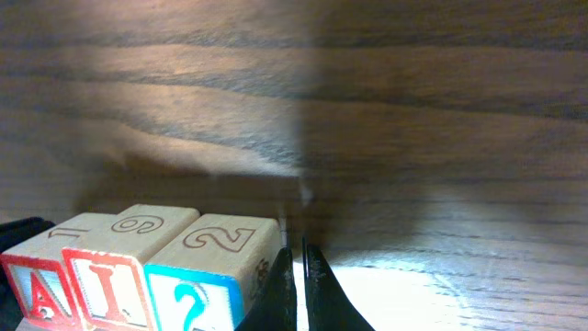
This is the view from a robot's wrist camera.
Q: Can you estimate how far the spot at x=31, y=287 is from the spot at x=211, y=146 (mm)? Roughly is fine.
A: 73
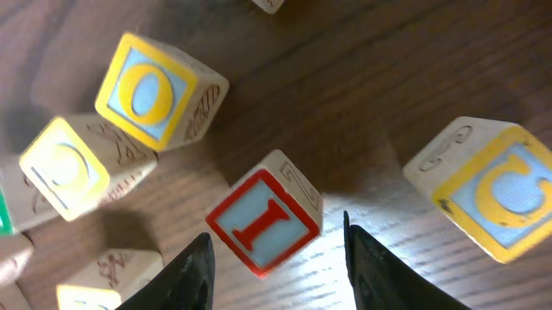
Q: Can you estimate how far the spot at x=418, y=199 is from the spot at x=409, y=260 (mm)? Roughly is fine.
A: 26
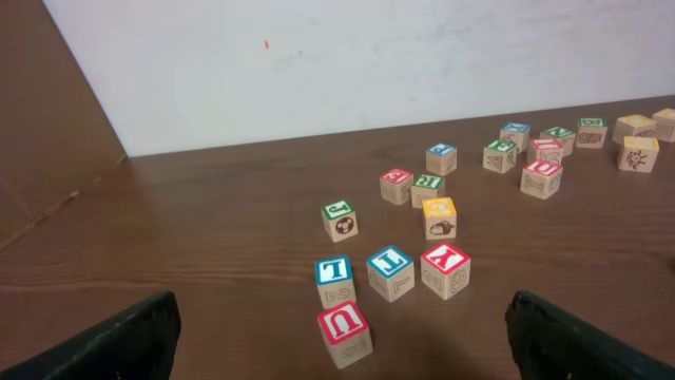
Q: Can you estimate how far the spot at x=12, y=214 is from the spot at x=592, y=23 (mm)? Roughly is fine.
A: 887
